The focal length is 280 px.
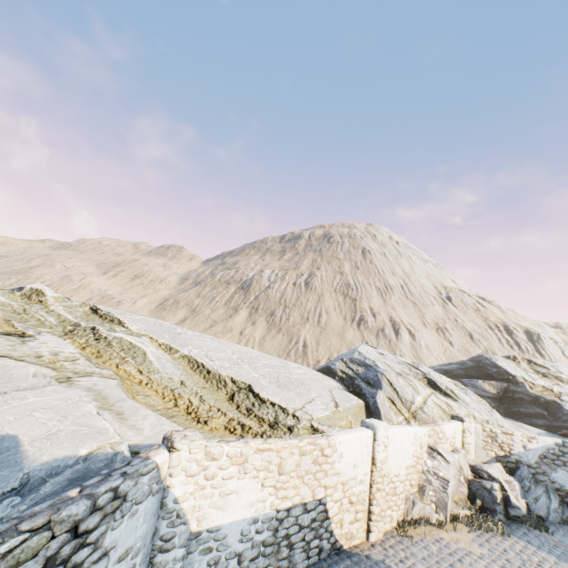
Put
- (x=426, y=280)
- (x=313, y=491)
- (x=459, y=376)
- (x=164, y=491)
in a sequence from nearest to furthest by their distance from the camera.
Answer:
(x=164, y=491)
(x=313, y=491)
(x=459, y=376)
(x=426, y=280)

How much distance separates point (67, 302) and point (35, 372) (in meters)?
8.02

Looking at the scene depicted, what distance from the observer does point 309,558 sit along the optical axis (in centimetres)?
722

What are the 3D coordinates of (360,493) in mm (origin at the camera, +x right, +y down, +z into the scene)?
(2302, 6267, 8516)

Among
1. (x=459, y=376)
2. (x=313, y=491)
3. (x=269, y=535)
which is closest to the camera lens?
(x=269, y=535)

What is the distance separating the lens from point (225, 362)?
12.3 metres

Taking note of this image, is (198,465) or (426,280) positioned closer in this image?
(198,465)

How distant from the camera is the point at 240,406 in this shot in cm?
1071

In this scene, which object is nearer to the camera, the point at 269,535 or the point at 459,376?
the point at 269,535

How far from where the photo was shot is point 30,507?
409 cm

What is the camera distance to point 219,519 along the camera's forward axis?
596 cm

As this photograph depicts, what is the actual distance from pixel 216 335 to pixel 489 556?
41.5 m

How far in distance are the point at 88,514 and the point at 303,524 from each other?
17.9ft

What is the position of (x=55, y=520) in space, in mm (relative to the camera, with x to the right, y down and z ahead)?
(-2794, 2892, 3473)

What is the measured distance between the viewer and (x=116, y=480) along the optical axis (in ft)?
14.3

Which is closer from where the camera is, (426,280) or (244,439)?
(244,439)

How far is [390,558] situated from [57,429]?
355 inches

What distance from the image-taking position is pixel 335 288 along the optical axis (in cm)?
5912

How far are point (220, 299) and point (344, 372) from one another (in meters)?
45.4

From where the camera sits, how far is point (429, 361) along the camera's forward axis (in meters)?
41.5

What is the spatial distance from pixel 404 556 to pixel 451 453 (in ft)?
14.9

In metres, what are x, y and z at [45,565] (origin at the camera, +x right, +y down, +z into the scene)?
(-2.84, 3.36, 3.39)

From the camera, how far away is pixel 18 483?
4207 mm
